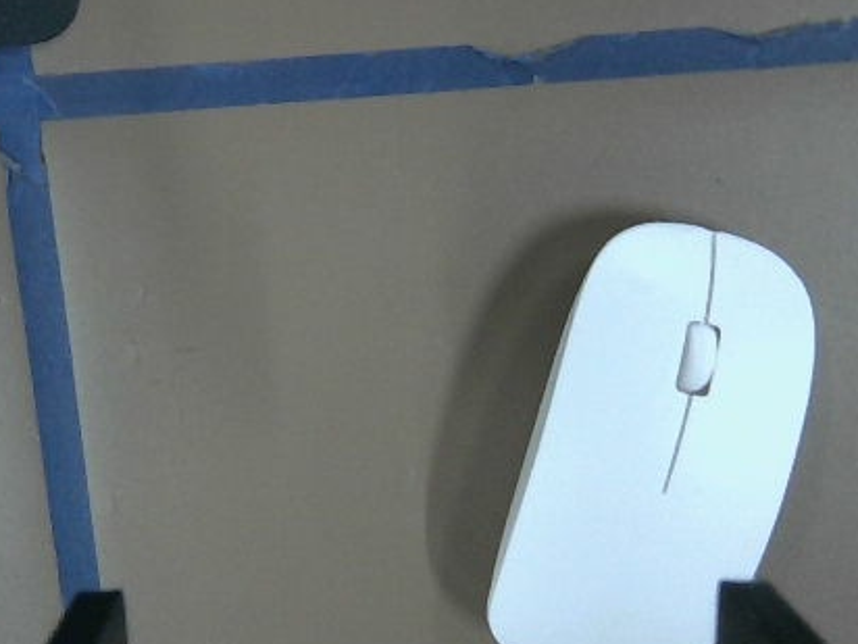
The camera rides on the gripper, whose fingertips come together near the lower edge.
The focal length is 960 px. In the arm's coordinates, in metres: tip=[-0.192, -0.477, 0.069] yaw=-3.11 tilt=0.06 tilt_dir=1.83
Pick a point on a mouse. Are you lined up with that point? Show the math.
Mouse: pixel (661, 455)
Where the gripper would land: (391, 457)
Gap right in the picture ≈ 0.057 m
Gap up in the picture ≈ 0.007 m
Picture right, in the arm's axes = (cos(yaw), sin(yaw)) = (cos(-3.11), sin(-3.11)) = (-1.000, -0.032)
Picture up, in the arm's axes = (-sin(yaw), cos(yaw)) = (0.032, -1.000)
Move = gap right * picture right + gap up * picture up = 0.057 * (-1.000, -0.032) + 0.007 * (0.032, -1.000) = (-0.057, -0.009) m
New position = tip + move = (-0.192, -0.477) + (-0.057, -0.009) = (-0.249, -0.486) m
Length of the move = sqrt((-0.057)^2 + (-0.009)^2) = 0.058 m
Lined up (within 0.02 m)? 0.058 >= 0.02, so no
